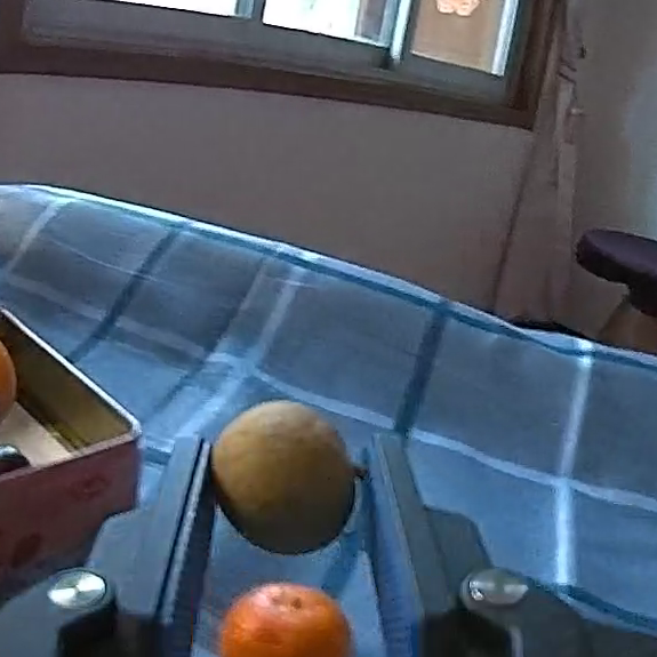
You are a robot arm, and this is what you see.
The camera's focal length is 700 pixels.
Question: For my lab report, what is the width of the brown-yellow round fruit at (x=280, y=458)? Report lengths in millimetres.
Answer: 22 mm

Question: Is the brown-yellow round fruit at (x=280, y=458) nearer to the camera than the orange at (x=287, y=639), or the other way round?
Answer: the brown-yellow round fruit

